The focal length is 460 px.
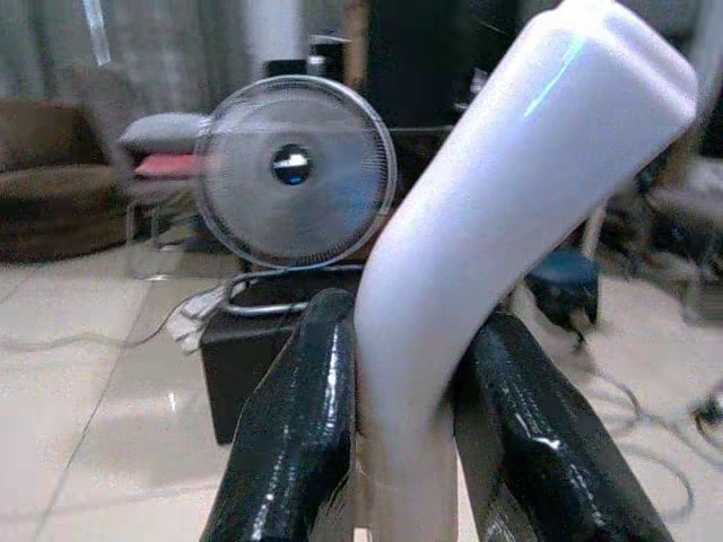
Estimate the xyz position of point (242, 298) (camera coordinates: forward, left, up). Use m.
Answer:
(1.052, 0.278, -0.077)

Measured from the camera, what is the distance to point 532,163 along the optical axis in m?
0.064

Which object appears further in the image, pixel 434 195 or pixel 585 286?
pixel 585 286

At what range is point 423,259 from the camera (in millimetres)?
73

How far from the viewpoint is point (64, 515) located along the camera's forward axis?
2.905 feet

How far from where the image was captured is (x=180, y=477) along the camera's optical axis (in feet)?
3.145

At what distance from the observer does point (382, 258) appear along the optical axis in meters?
0.086

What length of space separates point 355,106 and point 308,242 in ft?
1.049

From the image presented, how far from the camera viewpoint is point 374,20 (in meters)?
1.087

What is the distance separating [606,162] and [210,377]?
997 mm

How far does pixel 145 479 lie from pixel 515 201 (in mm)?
1111

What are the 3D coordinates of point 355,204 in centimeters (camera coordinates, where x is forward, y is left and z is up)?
(100.5, 1.6, 13.4)

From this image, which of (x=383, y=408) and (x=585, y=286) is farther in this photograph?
(x=585, y=286)

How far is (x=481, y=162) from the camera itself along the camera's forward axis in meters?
0.066

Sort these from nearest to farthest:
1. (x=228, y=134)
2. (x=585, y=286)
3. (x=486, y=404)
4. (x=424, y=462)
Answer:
(x=486, y=404) → (x=424, y=462) → (x=228, y=134) → (x=585, y=286)

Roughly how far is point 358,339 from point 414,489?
1.36 inches

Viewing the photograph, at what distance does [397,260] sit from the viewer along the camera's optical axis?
0.078m

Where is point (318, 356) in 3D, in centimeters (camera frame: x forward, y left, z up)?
(6.6, 0.6, -1.3)

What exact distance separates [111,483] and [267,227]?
0.630 metres

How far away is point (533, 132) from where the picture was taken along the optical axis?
64 mm

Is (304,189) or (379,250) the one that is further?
(304,189)

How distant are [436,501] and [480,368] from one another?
0.139 ft

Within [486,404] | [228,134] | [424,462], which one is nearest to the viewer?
[486,404]
